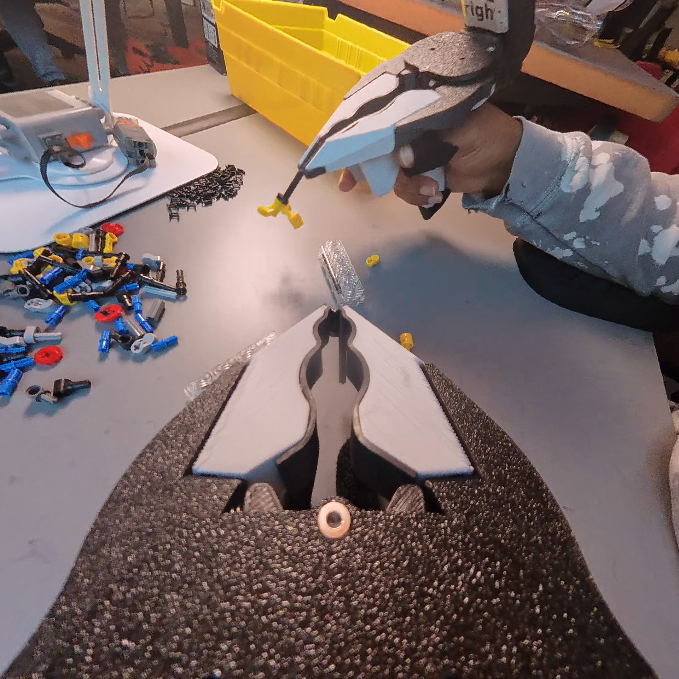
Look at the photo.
(1) Distance from camera to the spot at pixel [390, 38]: does it exceed 31 cm? True or false?
Solution: True.
(2) Depth of the spot at pixel [584, 59] from the viewer, in cm?
Solution: Approximately 46.7 cm.
(3) Please report the distance between the lens and the spot at pixel [488, 433]. I need it in cm.
Solution: Approximately 7.3 cm.
